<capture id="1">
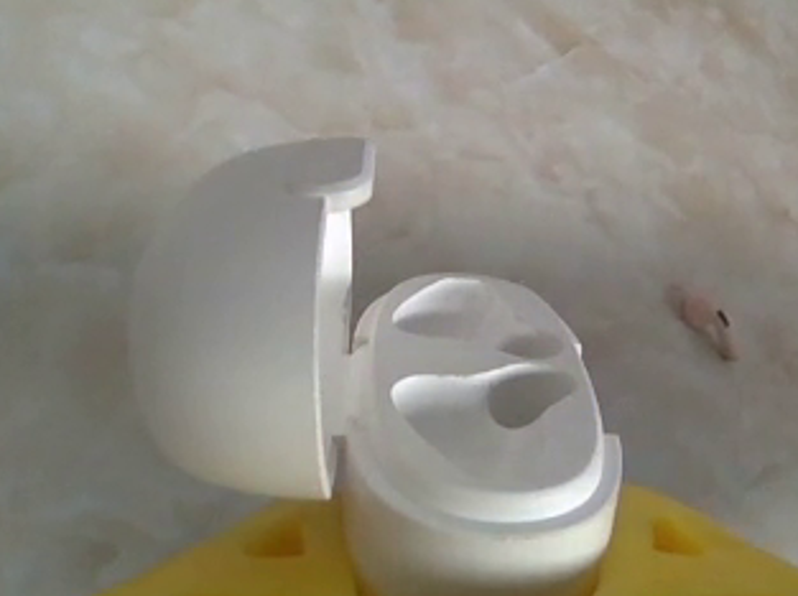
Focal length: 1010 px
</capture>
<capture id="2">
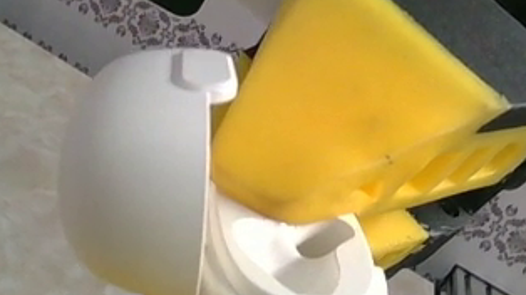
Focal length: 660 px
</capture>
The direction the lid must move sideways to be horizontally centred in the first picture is right.
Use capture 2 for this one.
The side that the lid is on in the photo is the left.
